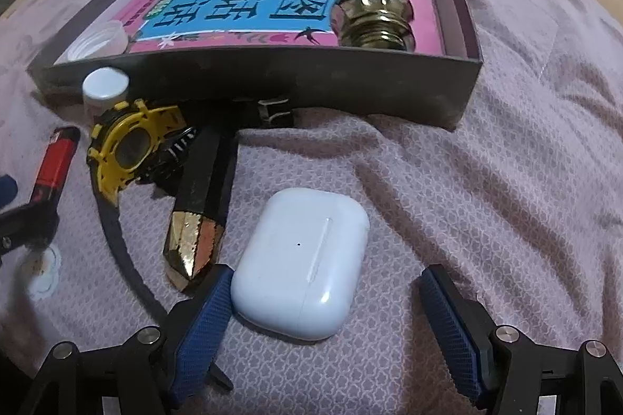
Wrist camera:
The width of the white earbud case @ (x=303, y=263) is 41 mm.
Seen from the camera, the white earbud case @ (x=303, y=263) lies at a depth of 105 mm.
